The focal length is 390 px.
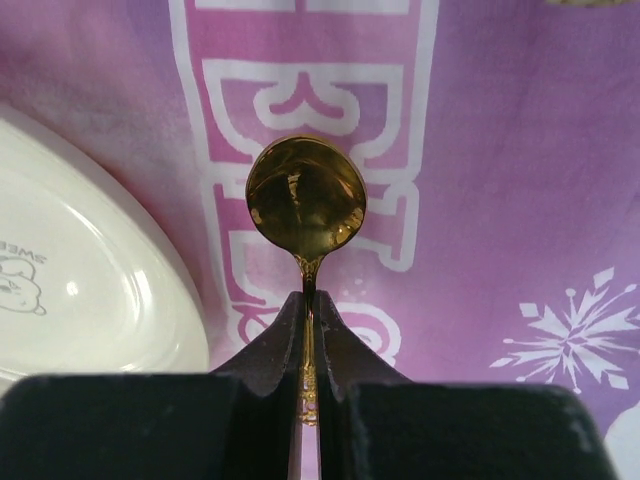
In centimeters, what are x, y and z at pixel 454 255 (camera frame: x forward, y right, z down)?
(14.7, 5.1, 0.5)

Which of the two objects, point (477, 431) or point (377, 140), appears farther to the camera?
point (377, 140)

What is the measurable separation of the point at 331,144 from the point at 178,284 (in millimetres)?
72

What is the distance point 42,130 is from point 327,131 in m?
0.085

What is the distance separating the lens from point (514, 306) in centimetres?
16.1

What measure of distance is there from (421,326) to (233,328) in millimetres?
84

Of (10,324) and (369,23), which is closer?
(369,23)

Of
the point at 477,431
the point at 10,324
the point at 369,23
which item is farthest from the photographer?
the point at 10,324

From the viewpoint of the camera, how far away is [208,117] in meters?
0.124

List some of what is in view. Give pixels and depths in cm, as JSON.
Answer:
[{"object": "placemat", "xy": [500, 200], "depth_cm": 13.4}, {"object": "spoon", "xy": [305, 195], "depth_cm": 11.7}, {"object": "plate", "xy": [91, 290], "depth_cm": 16.8}]

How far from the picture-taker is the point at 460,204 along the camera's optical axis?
0.135 m

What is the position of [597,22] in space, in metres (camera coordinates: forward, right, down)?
(0.105, 0.075, -0.060)

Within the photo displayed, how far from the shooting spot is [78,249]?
154 millimetres

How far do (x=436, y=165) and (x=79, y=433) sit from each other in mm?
120

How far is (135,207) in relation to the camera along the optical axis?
0.130 meters

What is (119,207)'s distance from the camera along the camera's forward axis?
119mm

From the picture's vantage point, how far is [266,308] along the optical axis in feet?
0.552

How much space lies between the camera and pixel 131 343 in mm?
188
